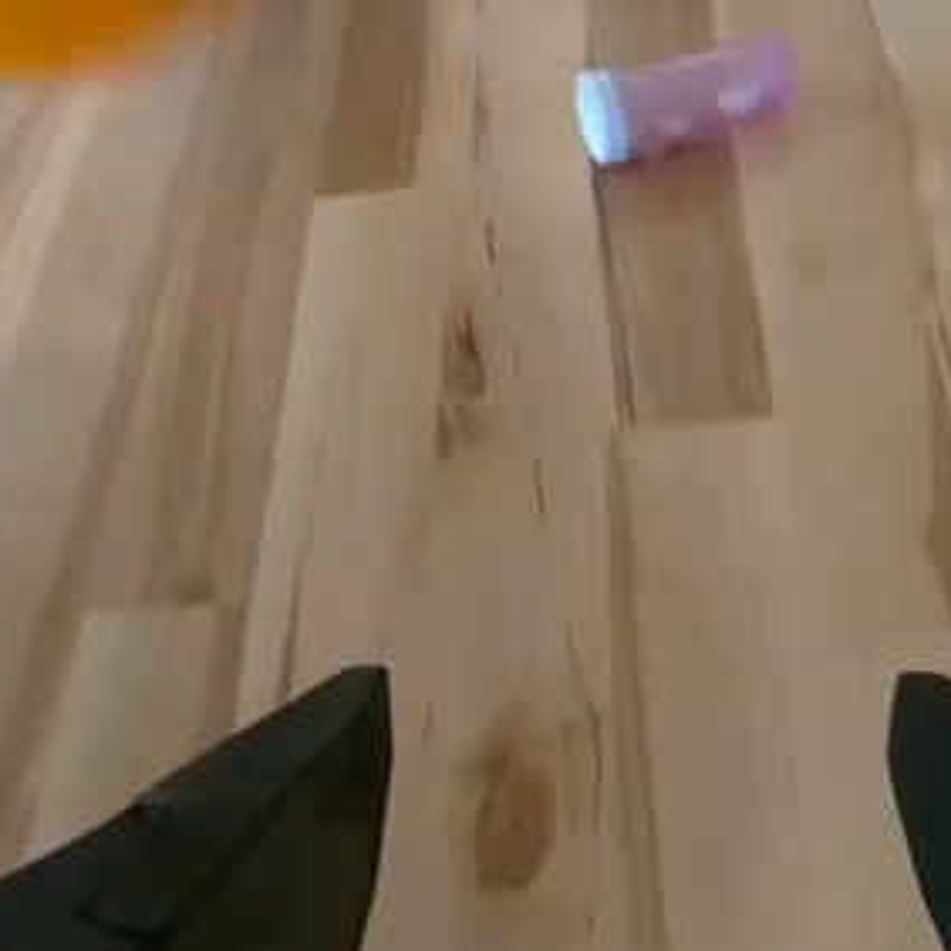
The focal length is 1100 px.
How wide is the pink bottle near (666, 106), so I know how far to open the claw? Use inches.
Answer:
0.9 inches.
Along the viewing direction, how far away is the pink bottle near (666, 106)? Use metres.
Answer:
0.323 metres.
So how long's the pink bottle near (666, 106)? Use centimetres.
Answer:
6.6 centimetres.
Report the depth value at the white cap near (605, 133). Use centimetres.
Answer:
32.0 centimetres.
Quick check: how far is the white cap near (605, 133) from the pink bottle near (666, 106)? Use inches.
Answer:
0.8 inches.
